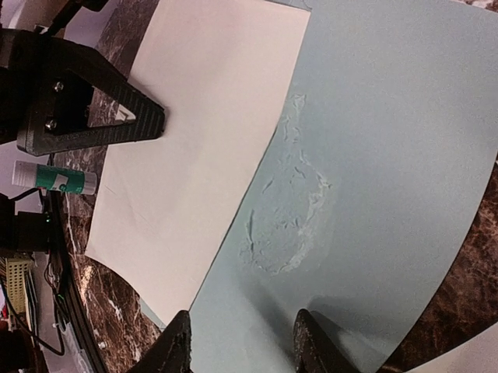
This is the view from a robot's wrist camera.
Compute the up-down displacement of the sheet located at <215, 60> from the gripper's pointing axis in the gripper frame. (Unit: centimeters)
Estimate: 9.2cm up.
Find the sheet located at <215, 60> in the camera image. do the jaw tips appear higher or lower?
In the camera image, the jaw tips appear lower than the sheet located at <215, 60>.
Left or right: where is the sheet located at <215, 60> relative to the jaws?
Left, no doubt.
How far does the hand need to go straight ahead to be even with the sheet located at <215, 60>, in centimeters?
Estimated 8.3cm.
